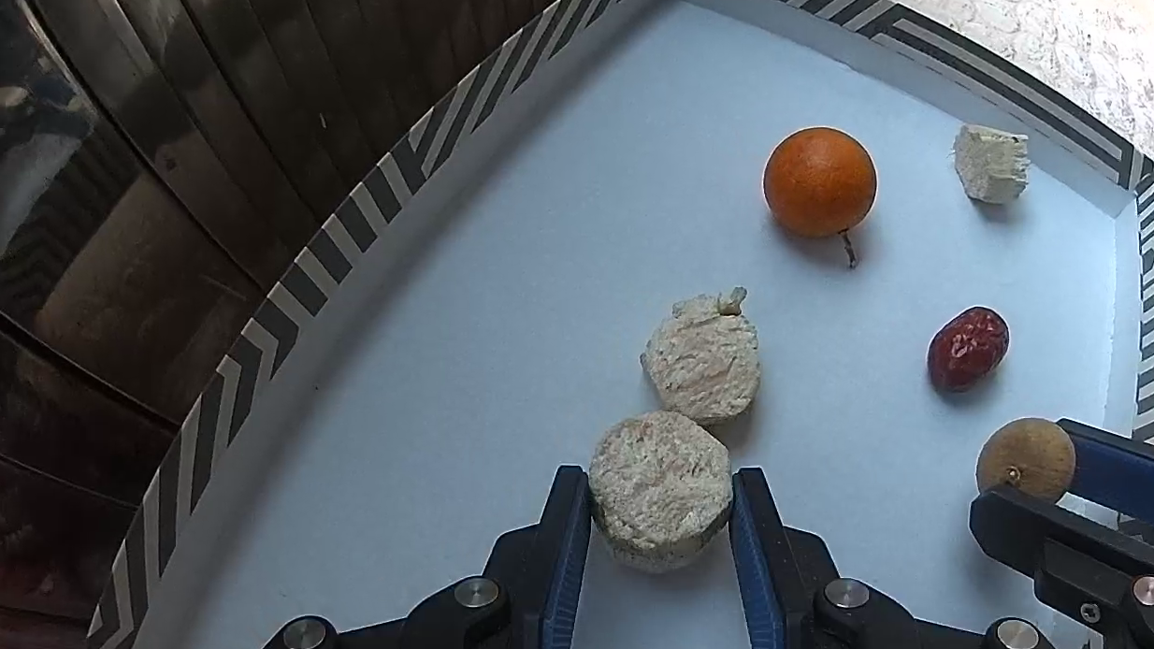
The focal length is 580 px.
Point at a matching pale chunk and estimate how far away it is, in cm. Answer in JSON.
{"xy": [703, 367], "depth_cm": 13.4}
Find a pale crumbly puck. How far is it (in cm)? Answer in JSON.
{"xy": [660, 503], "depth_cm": 11.2}
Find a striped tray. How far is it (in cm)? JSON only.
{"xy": [365, 189], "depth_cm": 13.0}
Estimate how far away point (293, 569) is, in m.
0.125
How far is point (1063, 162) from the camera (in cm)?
18.2
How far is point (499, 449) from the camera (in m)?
0.142
